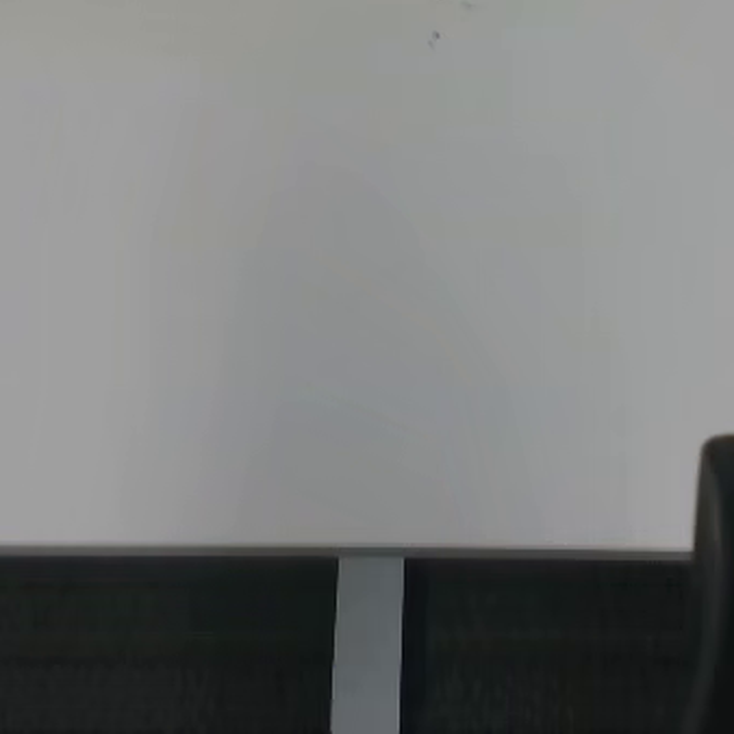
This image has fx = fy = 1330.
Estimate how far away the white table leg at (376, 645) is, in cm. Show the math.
Real span ≈ 5.9 cm
Endpoints: (336, 644), (401, 647)
Span in the image = sqrt((401 - 336)^2 + (647 - 644)^2) = 65 px
Depth = focal length * real span / span in the image = 1330 * 5.9 / 65 = 120.7 cm
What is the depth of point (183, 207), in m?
0.525
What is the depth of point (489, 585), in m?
1.243
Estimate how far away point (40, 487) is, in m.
0.477
